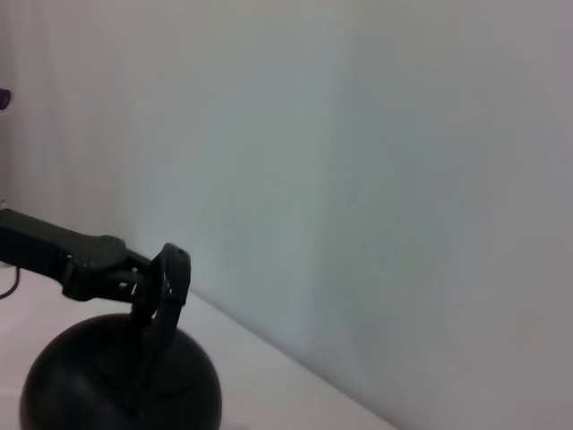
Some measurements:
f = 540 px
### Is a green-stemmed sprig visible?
no

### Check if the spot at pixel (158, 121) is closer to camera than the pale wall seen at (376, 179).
no

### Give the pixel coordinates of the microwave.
I can't see the microwave here.

